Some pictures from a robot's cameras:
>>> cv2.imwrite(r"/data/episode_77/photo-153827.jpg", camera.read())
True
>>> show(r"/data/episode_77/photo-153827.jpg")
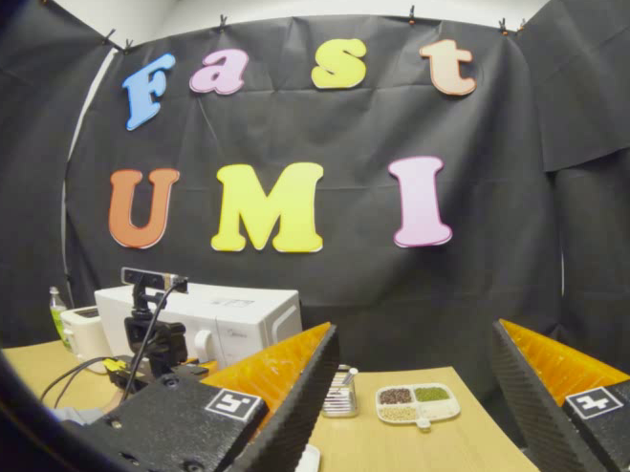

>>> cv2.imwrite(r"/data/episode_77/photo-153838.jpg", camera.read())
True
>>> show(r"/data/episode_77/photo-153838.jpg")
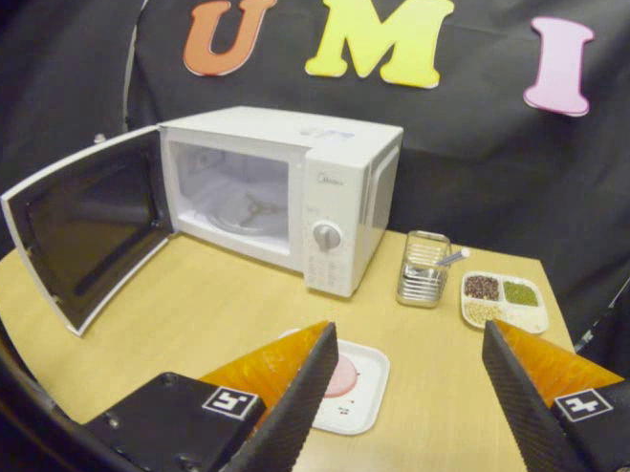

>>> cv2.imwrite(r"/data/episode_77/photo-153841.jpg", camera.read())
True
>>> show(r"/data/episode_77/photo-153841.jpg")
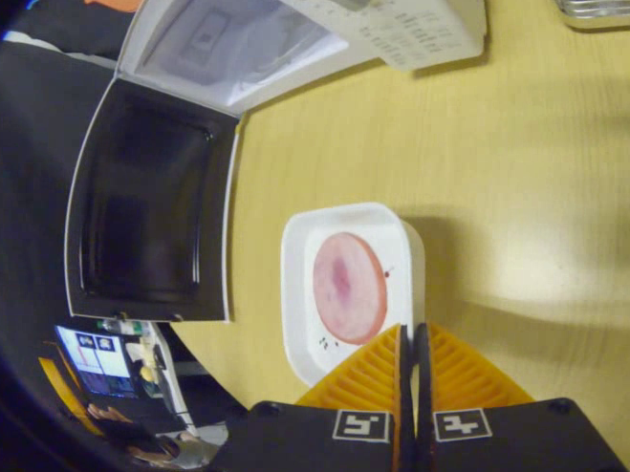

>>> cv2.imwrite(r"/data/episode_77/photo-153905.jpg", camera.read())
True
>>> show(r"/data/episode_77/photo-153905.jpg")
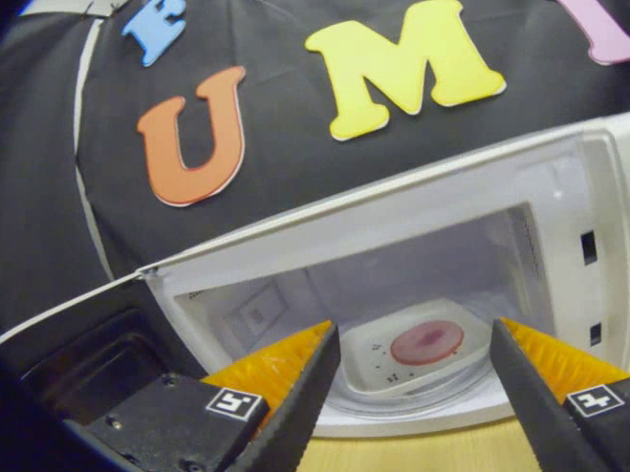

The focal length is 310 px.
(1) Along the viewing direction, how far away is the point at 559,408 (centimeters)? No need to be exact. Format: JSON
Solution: {"result_cm": 6}
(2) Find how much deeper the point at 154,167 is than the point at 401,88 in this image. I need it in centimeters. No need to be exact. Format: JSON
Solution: {"result_cm": 15}
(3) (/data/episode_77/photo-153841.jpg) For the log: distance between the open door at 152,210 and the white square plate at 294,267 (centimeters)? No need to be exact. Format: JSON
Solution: {"result_cm": 20}
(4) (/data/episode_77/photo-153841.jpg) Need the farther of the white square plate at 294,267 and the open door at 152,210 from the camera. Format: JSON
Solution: {"result": "open door"}
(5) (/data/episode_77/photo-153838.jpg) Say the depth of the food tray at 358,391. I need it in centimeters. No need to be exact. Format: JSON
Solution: {"result_cm": 32}
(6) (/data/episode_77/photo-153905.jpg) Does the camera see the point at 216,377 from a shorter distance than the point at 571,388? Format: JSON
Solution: {"result": false}
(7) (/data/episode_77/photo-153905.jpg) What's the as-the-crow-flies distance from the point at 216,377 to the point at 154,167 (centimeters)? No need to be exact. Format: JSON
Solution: {"result_cm": 66}
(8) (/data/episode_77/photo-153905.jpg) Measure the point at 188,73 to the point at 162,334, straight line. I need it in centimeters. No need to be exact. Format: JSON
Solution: {"result_cm": 73}
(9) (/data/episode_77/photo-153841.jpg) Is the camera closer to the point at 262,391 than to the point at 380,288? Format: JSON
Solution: {"result": false}
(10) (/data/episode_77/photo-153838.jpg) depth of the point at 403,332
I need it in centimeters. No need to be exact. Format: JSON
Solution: {"result_cm": 41}
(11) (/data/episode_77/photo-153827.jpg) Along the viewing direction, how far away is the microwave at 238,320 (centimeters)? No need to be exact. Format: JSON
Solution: {"result_cm": 51}
